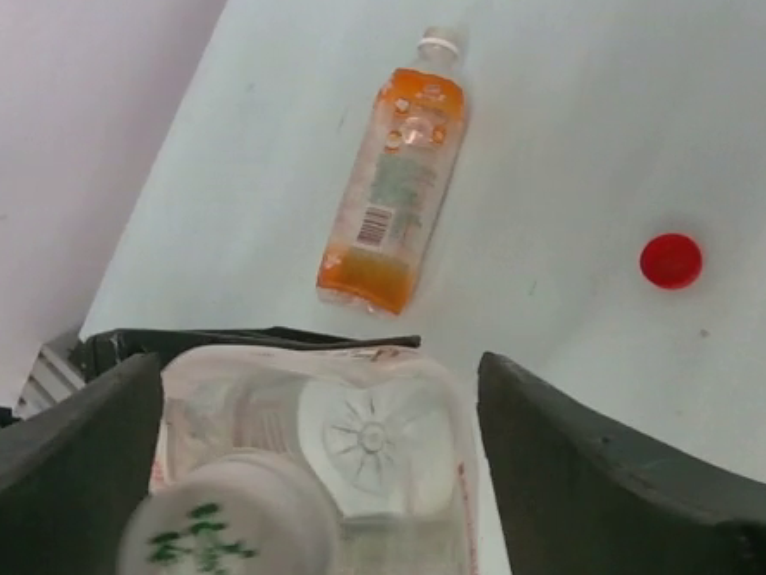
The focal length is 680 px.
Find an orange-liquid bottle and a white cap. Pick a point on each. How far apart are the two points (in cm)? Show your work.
Orange-liquid bottle: at (387, 218), depth ≈ 47.4 cm
White cap: at (230, 555), depth ≈ 9.6 cm
Difference across the image ≈ 10.6 cm
Depth difference = 47.4 − 9.6 = 37.8 cm
Total distance = √(difference across the image² + depth difference²) = √(10.6² + 37.8²) = 39.3 cm
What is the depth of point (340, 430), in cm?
14.0
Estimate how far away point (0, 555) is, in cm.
7.6
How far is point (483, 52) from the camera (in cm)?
51.8
